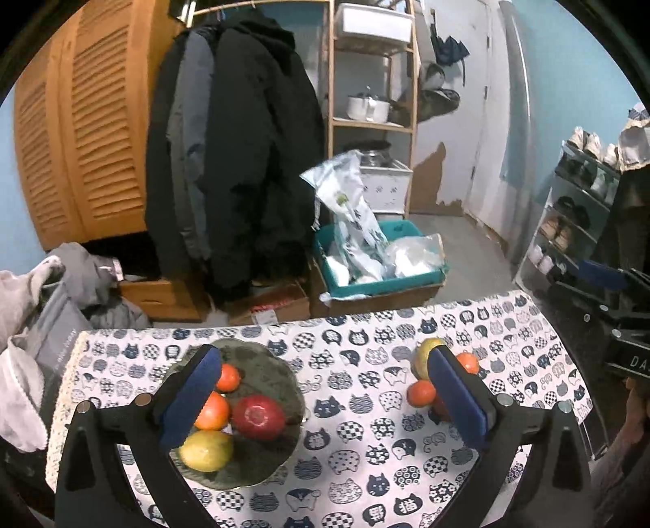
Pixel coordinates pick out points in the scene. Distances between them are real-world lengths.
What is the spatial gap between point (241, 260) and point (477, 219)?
1.87 m

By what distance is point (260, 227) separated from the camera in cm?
67.4

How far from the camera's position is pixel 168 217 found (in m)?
0.54

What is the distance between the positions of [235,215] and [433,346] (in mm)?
485

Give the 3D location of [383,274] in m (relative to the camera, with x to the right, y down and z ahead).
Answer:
(0.166, 0.002, 0.670)

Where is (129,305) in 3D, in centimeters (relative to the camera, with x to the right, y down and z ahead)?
(-75.6, 12.1, 75.5)

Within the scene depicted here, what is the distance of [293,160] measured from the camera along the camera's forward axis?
567 millimetres

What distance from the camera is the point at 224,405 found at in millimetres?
307

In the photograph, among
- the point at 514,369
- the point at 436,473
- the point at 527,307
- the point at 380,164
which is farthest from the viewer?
the point at 380,164

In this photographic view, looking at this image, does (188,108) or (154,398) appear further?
(188,108)

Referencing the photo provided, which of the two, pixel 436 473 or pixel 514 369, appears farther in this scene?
pixel 514 369

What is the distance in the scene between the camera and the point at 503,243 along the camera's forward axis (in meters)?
1.47

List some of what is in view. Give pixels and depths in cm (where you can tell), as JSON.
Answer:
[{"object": "yellow-green fruit", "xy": [206, 450], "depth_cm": 23.6}, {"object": "red pomegranate", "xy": [258, 416], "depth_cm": 27.8}, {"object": "wooden louvred wardrobe", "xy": [81, 134]}, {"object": "dark glass plate", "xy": [268, 362]}]

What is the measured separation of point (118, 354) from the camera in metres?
0.36

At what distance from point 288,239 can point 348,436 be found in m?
0.52

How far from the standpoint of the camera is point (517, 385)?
1.153 feet

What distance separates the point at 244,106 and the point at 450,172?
65.92 inches

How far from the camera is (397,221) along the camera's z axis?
831 mm
